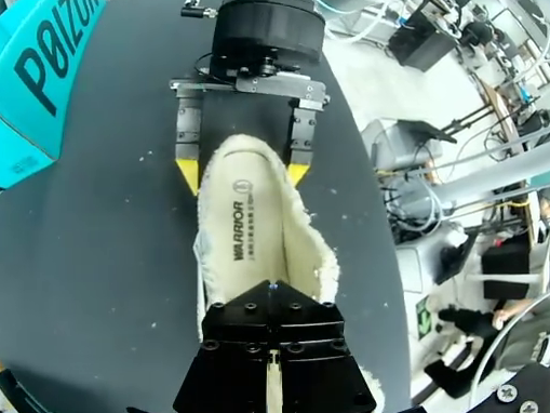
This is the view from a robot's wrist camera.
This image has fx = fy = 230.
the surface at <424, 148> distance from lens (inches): 36
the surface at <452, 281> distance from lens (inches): 48
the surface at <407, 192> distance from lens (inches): 37
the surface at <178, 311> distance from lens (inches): 7
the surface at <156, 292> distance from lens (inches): 7
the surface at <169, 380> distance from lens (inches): 7
